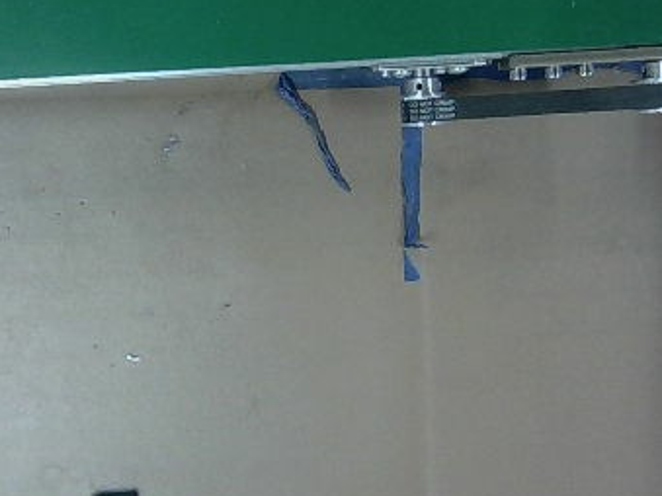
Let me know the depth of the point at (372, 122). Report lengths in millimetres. 443
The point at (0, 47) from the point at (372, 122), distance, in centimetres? 17.3
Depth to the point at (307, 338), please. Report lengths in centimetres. 45.9
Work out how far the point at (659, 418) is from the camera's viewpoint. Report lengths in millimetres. 466
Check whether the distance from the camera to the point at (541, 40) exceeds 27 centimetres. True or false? true
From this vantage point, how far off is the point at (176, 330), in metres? 0.457
